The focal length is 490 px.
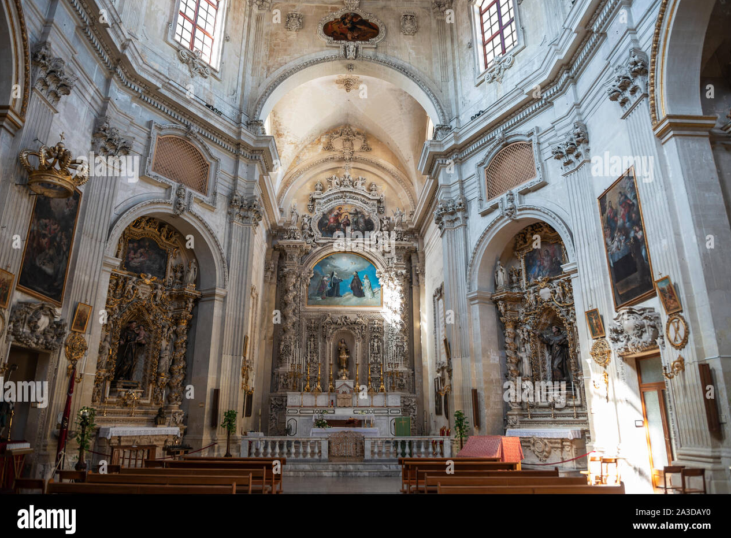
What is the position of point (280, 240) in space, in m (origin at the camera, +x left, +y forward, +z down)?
(3.98, 23.04, -1.33)

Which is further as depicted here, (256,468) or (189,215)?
(189,215)

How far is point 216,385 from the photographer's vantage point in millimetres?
14438

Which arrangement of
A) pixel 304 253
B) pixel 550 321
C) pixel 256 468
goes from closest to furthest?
pixel 256 468 → pixel 550 321 → pixel 304 253

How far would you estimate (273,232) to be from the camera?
23238mm

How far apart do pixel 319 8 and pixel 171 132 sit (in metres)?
8.87

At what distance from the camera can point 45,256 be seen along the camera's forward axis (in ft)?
32.3

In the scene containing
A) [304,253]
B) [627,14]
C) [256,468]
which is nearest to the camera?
[256,468]

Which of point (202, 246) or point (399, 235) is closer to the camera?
point (202, 246)

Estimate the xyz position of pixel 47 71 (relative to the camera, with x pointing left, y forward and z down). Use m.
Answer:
(6.22, 9.60, -3.86)

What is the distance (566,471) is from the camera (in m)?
12.0

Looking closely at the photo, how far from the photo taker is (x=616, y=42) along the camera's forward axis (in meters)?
10.5

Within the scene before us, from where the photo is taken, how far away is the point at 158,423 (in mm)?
13730

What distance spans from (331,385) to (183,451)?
29.2ft

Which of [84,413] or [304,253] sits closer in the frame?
[84,413]

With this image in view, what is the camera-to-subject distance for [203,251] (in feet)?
49.8

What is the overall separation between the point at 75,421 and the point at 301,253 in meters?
13.6

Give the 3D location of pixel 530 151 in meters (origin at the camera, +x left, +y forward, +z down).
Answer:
(-4.78, 14.24, -3.41)

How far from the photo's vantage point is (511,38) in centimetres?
1595

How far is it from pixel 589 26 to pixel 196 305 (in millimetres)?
12996

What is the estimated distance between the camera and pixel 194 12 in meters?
16.0

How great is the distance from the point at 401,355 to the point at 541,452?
9.65 meters

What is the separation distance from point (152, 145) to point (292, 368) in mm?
11209
